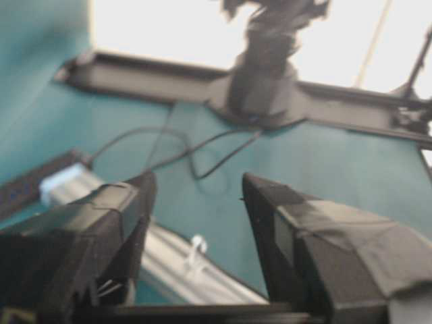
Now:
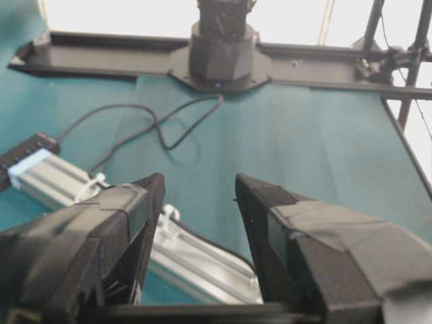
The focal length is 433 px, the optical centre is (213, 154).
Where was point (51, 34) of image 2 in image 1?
[96, 53]
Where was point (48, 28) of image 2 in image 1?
[94, 47]
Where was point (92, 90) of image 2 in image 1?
[130, 112]
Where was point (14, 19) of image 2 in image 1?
[62, 37]
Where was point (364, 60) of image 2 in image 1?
[401, 108]
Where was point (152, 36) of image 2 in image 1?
[192, 65]
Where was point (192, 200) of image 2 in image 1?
[219, 232]
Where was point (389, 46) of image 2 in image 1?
[430, 96]
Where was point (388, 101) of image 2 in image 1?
[424, 151]
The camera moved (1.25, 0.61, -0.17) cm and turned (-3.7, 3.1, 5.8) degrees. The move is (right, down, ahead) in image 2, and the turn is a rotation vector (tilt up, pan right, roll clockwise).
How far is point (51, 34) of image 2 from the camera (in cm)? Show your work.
In image 1: (96, 53)
Lens distortion: small
Corrected for the turn = (96, 53) rotated by (3.7, -3.1, -5.8) degrees = (57, 35)
Parallax in x = 57 − 51 = 6 px, too small to triangulate
Estimated depth ≈ 91.3 cm
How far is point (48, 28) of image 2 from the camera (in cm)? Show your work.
In image 1: (94, 47)
Lens distortion: small
Corrected for the turn = (94, 47) rotated by (3.7, -3.1, -5.8) degrees = (54, 29)
Parallax in x = 54 − 48 = 6 px, too small to triangulate
Estimated depth ≈ 94.2 cm
